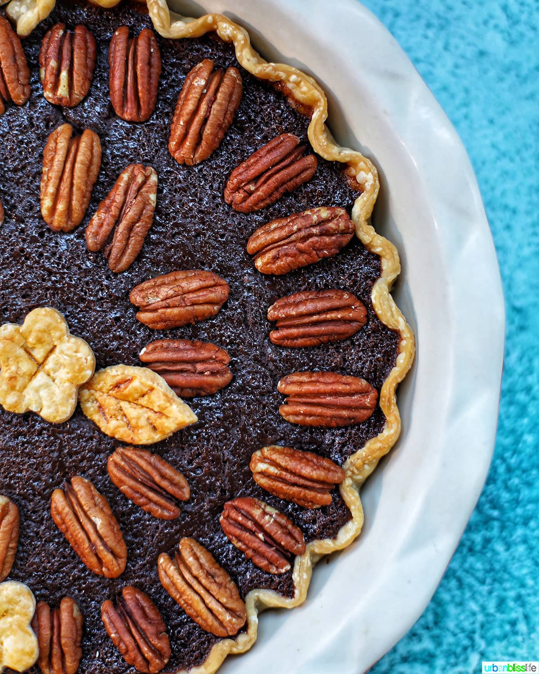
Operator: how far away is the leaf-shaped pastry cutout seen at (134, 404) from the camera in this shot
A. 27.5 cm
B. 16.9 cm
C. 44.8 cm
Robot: A
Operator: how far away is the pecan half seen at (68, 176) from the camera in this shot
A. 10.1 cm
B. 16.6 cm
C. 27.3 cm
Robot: C
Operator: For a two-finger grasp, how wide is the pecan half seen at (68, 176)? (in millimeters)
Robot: 15 mm
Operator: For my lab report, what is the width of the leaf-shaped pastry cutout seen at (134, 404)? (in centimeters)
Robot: 2.2 cm
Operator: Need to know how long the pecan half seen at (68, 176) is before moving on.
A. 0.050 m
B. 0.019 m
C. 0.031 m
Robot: C
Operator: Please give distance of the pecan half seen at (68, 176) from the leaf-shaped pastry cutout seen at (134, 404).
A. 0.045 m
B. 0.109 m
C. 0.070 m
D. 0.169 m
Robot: C
